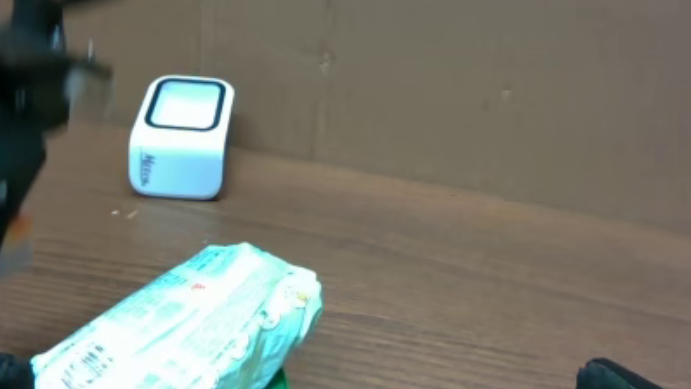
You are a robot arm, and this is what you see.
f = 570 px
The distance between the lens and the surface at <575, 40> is 54 centimeters.
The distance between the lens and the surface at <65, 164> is 58 centimeters.
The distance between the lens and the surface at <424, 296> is 44 centimeters.
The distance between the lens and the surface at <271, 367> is 23 centimeters.
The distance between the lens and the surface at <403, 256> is 49 centimeters.
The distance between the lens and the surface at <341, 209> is 55 centimeters.
